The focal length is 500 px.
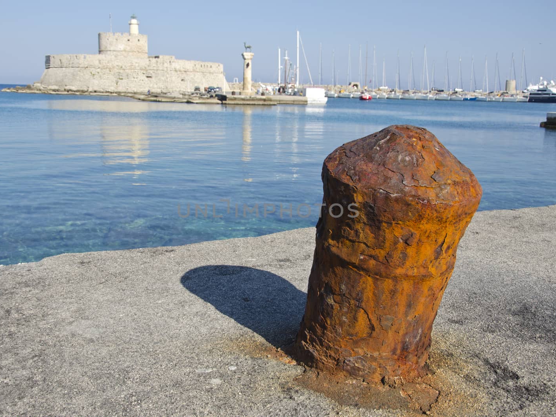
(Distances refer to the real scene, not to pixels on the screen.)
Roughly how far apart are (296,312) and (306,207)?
574 cm

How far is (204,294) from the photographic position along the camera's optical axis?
3.92 metres

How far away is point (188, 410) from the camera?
2415 mm

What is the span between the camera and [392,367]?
8.72 feet

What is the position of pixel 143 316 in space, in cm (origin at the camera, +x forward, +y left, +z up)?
(347, 94, -75)

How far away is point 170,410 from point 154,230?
5181mm

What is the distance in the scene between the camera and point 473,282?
4.39 m

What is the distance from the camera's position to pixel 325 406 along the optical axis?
97.3 inches

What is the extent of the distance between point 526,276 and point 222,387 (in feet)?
10.6

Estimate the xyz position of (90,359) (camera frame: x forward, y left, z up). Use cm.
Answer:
(285, 107, -87)

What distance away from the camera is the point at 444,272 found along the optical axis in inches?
103

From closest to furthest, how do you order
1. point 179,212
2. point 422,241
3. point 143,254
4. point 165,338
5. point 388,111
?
point 422,241
point 165,338
point 143,254
point 179,212
point 388,111

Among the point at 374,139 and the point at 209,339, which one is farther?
the point at 209,339

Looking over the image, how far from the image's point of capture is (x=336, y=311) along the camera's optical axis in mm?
2658

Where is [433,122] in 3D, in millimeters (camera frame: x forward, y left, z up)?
(38525, -11833, 6536)

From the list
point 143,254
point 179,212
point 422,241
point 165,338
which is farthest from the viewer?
point 179,212

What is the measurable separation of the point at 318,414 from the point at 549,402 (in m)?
1.22

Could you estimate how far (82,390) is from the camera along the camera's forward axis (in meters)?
2.55

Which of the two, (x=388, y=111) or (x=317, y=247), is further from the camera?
(x=388, y=111)

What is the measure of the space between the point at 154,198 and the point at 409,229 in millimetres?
7549

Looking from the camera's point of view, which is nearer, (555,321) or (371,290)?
(371,290)

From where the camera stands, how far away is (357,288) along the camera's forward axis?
2576 millimetres

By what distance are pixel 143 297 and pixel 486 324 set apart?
2499 mm
